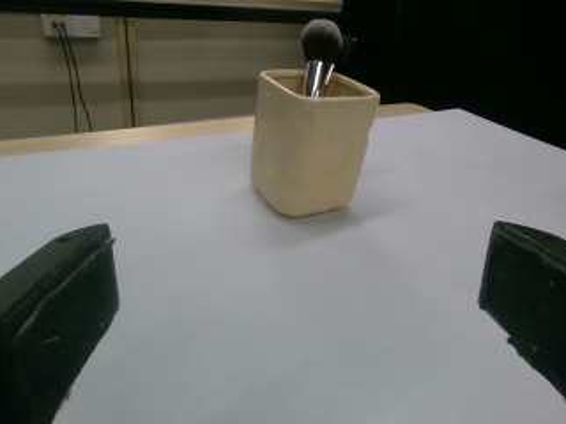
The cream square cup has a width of 9.5 cm.
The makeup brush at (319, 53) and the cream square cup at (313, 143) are 9.2 cm apart.
